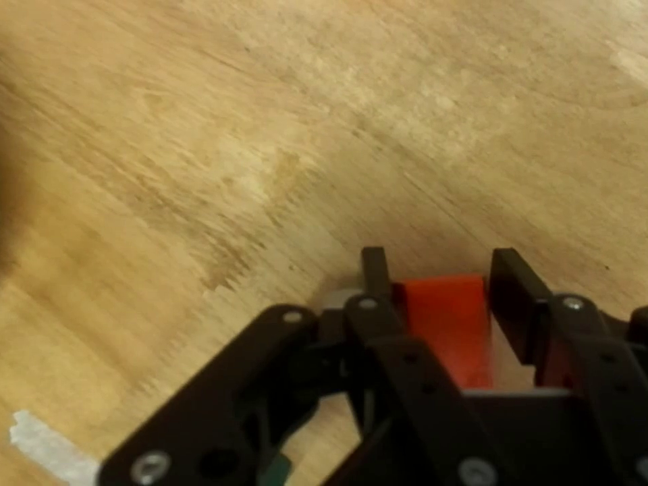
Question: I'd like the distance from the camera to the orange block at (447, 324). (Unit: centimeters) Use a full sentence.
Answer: The range from the camera to the orange block at (447, 324) is 15.0 cm.

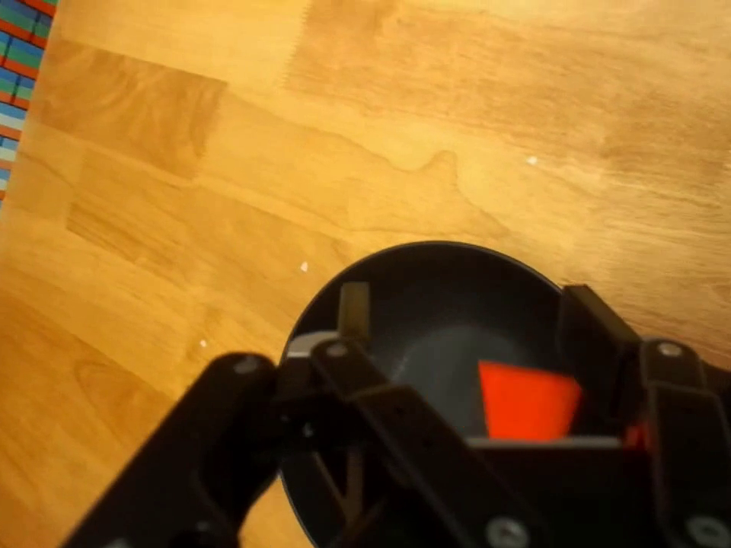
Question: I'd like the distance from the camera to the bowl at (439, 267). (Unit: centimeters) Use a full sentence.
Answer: The range from the camera to the bowl at (439, 267) is 28.5 cm.

